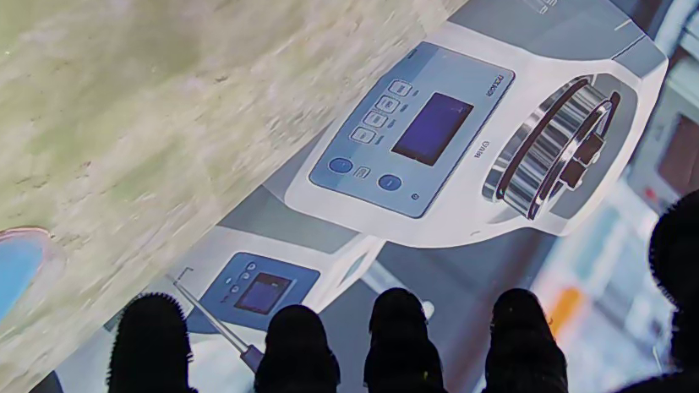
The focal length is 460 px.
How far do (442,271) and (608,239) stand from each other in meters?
0.281

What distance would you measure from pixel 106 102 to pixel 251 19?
8.7cm

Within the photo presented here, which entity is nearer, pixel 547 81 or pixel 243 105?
pixel 243 105

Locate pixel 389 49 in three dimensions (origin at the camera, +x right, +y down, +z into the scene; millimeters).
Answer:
(50, -183, 563)

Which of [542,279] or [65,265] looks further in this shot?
[542,279]

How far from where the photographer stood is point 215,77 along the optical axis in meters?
0.278

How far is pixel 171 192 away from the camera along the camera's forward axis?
1.190 feet

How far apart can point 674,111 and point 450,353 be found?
2.114 ft

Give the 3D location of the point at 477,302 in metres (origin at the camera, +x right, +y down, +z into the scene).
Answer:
(0.168, 0.139, 0.597)

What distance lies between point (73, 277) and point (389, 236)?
1.189 feet

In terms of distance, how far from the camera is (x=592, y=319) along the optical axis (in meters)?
0.616

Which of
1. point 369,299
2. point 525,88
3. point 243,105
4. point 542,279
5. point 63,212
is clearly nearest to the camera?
point 63,212

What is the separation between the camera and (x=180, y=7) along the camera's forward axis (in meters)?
0.204

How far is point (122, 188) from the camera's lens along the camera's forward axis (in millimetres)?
294

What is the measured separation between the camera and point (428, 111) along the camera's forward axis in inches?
27.17

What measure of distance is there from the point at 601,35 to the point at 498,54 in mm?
259

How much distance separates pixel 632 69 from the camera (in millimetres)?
818

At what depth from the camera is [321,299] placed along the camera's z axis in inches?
22.49

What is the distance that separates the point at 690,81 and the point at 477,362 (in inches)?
28.84

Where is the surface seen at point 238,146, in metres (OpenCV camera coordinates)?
(-0.091, -0.043, 0.402)

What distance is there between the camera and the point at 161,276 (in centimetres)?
56.0

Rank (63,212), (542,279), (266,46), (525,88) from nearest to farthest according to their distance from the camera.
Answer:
(63,212), (266,46), (542,279), (525,88)

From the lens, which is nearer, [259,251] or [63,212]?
[63,212]
